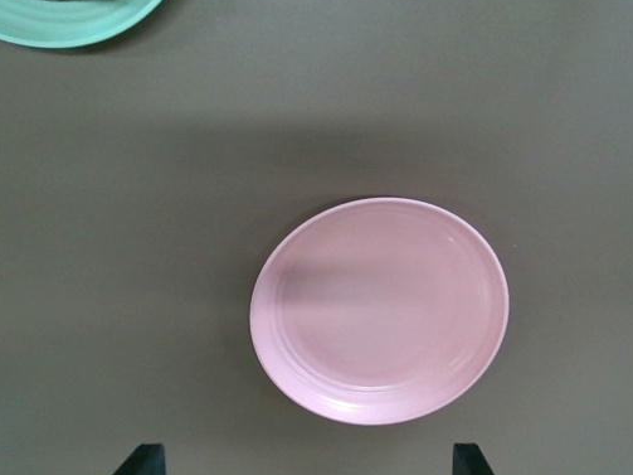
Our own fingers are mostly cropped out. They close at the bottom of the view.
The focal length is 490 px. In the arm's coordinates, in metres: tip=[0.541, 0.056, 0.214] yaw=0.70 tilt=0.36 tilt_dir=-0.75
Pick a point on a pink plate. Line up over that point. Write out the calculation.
Pink plate: pixel (378, 310)
Going straight down, the gripper lands at: (312, 232)
Gap right in the image ≈ 0.050 m
Gap up in the image ≈ -0.074 m
Image right, in the arm's axes = (cos(yaw), sin(yaw)) = (cos(0.70), sin(0.70)) = (0.765, 0.644)
Image up, in the arm's axes = (-sin(yaw), cos(yaw)) = (-0.644, 0.765)
Move = gap right × image right + gap up × image up = 0.050 × (0.765, 0.644) + (-0.074) × (-0.644, 0.765) = (0.086, -0.024) m
New position = tip + move = (0.541, 0.056) + (0.086, -0.024) = (0.627, 0.032) m
Length of the move = √(0.086² + (-0.024)²) = 0.089 m
Lined up already (within 0.02 m)? 0.089 ≥ 0.02, so no
